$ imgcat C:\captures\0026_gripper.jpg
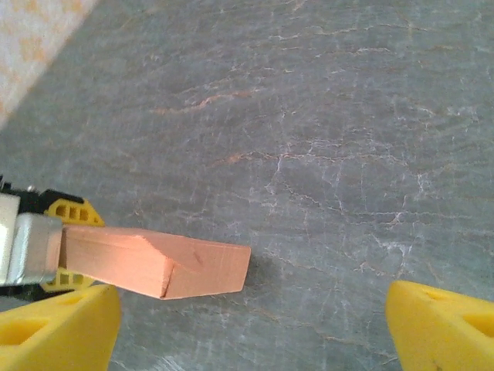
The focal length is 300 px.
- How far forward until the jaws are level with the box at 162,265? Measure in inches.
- 3.2 inches
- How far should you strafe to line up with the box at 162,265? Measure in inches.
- left: 2.2 inches
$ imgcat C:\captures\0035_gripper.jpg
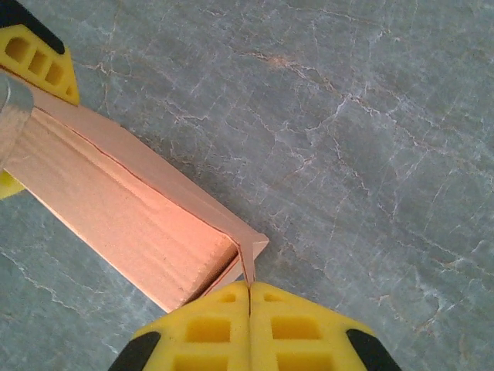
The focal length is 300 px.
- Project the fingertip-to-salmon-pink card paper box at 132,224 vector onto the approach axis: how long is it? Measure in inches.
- 1.3 inches
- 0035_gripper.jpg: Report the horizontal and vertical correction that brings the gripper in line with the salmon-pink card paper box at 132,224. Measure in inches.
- left: 1.9 inches, then up: 0.2 inches
